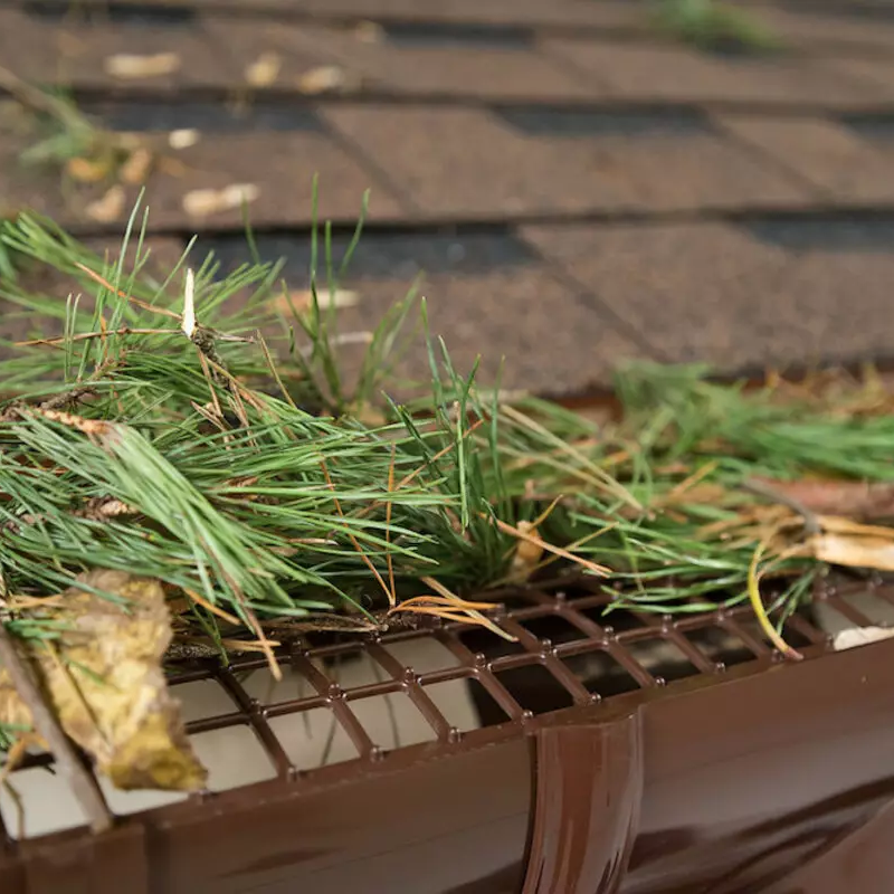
[INFO] estimated 3D distance, the tree bark piece at (874, 500) to the bare twig at (39, 705): 26.7 cm
